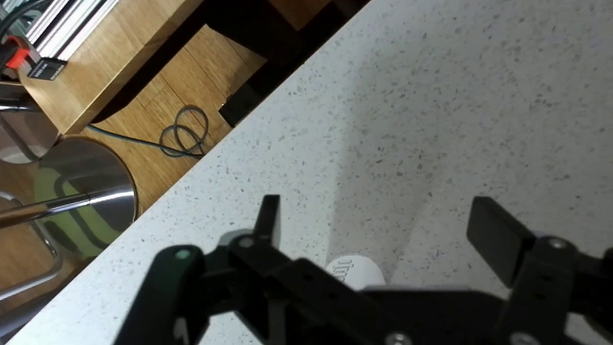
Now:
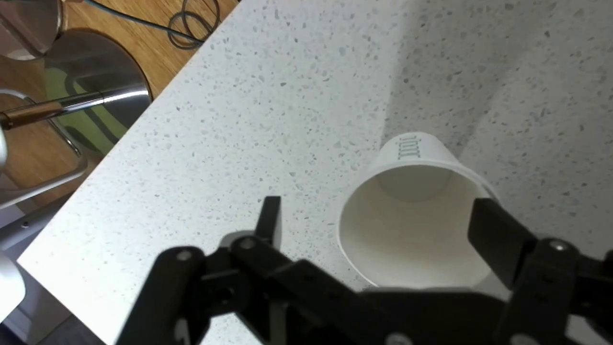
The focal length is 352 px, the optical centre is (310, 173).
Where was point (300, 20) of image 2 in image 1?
[249, 172]
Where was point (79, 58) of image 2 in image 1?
[72, 163]
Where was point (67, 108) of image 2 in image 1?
[52, 210]
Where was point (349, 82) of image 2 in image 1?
[289, 219]
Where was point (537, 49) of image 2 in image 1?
[429, 199]
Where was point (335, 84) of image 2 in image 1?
hidden
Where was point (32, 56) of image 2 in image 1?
[28, 160]
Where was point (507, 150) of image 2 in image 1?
[421, 278]
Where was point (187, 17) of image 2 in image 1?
[179, 129]
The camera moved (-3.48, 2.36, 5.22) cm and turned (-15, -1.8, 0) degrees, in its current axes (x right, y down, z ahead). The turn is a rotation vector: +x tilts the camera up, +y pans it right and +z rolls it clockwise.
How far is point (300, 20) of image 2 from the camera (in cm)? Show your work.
Match in image 1: (249, 172)
Lens distortion: small
Without the rotation = (249, 172) rotated by (15, 1.8, 0) degrees = (258, 78)
Disparity in y = 78 - 20 = 58 px
Pixels from centre = 78 - 173 = -95 px
Depth = (focal length × move down - pixels from centre × move ahead) / disparity = (352 × 2.36 - (-95) × 5.22) / 58 = (830.72 - (-495.9)) / 58 = 1326.62 / 58 = 22.9 cm
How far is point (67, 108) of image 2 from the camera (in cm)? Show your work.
Match in image 1: (52, 210)
Lens distortion: small
Without the rotation = (52, 210) rotated by (15, 1.8, 0) degrees = (67, 117)
Disparity in y = 117 - 108 = 9 px, too small to triangulate
Depth ≈ 130.0 cm
